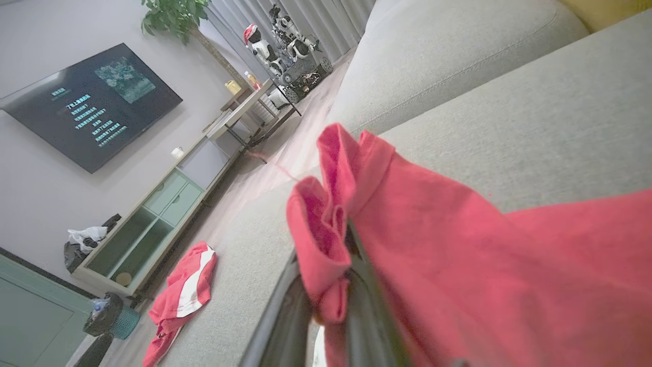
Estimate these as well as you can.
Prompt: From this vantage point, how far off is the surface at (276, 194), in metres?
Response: 0.514 m.

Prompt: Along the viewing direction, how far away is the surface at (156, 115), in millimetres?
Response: 2404 mm.

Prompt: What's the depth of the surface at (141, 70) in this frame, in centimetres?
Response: 240.0 cm.

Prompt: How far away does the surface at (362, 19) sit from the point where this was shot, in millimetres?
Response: 3038 mm.

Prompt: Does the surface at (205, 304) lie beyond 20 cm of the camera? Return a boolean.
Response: True

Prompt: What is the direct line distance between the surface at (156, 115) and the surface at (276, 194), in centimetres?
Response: 258.4 cm.

